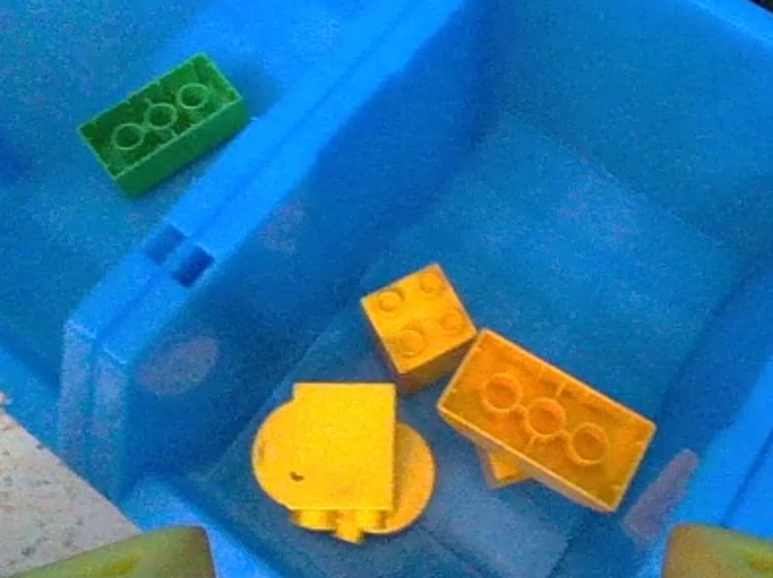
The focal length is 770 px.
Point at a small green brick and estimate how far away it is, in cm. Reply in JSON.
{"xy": [189, 113], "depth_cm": 32.9}
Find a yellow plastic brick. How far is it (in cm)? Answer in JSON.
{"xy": [508, 400], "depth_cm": 25.4}
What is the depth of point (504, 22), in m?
0.281
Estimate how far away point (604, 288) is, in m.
0.324
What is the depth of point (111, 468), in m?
0.230
